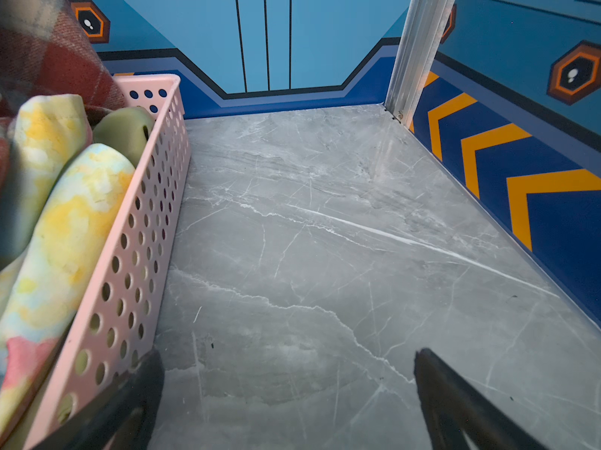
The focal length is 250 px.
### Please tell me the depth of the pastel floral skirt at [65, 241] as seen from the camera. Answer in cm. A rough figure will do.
roughly 12 cm

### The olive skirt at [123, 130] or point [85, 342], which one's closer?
point [85, 342]

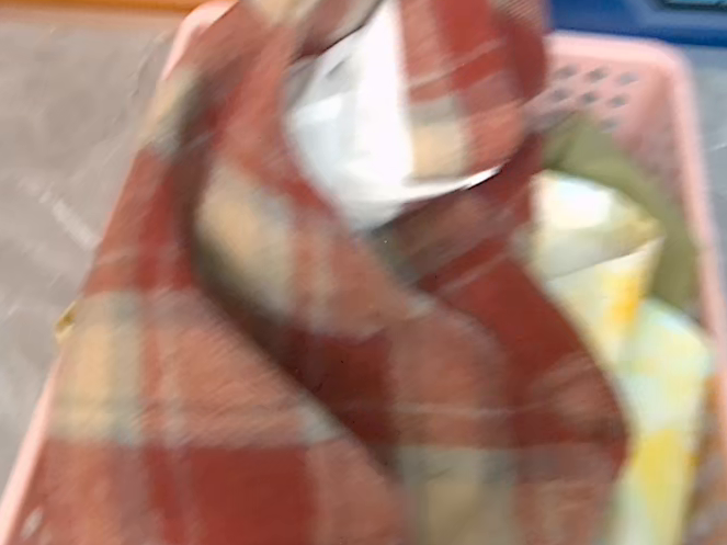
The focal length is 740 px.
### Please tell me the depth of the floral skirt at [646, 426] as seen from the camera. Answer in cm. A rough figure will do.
roughly 27 cm

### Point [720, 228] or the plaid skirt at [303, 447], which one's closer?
the plaid skirt at [303, 447]

